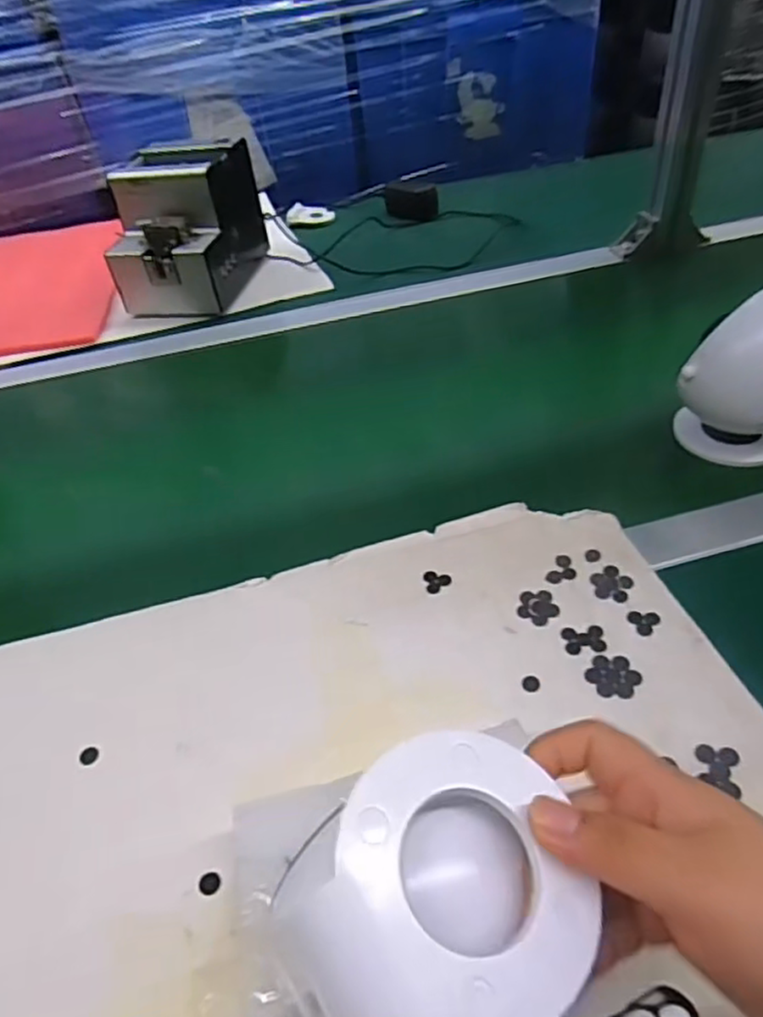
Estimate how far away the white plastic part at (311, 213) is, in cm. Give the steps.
Endpoints: (286, 214), (335, 217)
Actual span ~ 7.4 cm
Span in the image = sqrt((335 - 286)**2 + (217 - 214)**2) = 49 px
Focal length ~ 670 px
Distance from the camera = focal length * actual span / span in the image = 670 * 7.4 / 49 = 101.2 cm
